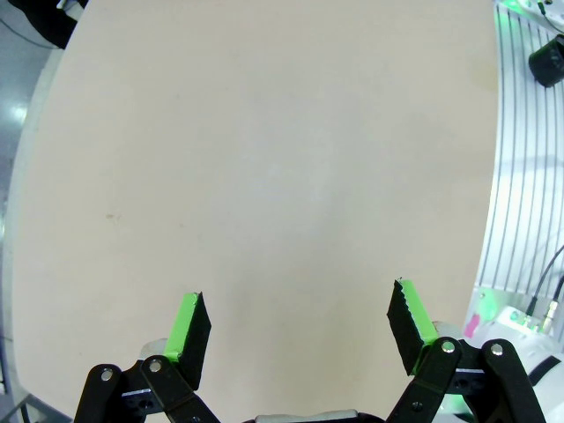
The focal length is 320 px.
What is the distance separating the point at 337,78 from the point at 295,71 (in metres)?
0.048

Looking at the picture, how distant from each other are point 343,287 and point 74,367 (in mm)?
383

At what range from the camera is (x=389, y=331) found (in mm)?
330

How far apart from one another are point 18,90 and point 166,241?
1774mm

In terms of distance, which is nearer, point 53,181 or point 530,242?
point 53,181

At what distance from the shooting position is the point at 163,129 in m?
0.344

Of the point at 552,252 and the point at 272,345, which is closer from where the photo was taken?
the point at 272,345

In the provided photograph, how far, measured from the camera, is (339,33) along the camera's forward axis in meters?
0.335

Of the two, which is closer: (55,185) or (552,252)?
(55,185)

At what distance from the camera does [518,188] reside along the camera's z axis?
0.470 m

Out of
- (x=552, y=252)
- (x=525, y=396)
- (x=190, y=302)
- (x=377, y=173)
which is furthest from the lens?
(x=552, y=252)

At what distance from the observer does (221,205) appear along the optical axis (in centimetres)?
33.9

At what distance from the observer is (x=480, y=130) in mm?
328

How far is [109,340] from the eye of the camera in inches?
13.54

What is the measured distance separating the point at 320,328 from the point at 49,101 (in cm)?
47.3

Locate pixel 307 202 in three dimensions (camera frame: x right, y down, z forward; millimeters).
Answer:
(27, -15, 335)

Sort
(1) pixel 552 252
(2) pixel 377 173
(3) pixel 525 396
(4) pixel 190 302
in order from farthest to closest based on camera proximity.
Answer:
(1) pixel 552 252 > (2) pixel 377 173 > (4) pixel 190 302 > (3) pixel 525 396

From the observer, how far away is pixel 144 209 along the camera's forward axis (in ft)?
1.127

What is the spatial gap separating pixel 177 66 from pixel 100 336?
1.152ft

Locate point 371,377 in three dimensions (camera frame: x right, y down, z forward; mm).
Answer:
(104, 188, 329)

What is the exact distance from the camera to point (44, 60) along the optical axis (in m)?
1.233

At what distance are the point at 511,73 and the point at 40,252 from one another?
873mm

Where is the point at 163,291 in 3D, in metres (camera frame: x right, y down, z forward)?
(-0.135, 0.086, 0.341)
